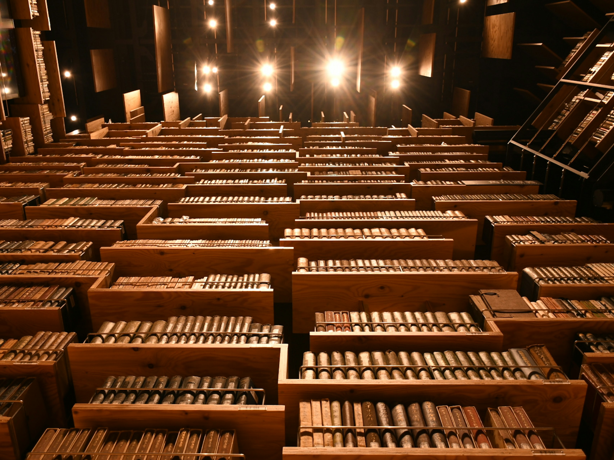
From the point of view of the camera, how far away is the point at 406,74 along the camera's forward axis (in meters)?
12.0

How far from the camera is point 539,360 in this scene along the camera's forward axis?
2657mm

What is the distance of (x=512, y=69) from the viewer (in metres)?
9.84

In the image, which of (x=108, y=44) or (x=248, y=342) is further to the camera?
(x=108, y=44)

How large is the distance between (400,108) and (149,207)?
30.4 feet

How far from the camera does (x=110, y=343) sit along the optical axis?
8.92 feet

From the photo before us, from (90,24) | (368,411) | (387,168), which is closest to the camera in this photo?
(368,411)

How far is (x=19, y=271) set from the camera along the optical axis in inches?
143

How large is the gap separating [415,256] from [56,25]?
9811 millimetres

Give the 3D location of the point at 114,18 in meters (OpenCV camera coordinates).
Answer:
(-4.88, -5.37, 11.34)

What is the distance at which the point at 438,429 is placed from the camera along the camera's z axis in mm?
2118

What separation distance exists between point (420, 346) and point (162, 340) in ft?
5.27

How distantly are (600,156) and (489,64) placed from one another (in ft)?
21.0

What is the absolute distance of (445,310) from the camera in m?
3.50

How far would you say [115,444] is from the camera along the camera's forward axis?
2.16m

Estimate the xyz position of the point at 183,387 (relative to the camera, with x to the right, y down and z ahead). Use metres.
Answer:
(-0.68, 0.87, 2.49)

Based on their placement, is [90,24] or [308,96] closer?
[90,24]

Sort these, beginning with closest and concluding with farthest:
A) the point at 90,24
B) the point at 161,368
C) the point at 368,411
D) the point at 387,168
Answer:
the point at 368,411, the point at 161,368, the point at 387,168, the point at 90,24

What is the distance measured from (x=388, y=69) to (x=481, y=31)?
2356 millimetres

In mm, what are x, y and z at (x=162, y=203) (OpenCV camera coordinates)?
(-1608, -294, 5004)

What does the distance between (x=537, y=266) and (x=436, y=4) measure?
941cm

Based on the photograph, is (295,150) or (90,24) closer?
(295,150)

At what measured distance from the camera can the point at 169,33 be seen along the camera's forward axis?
1156 centimetres
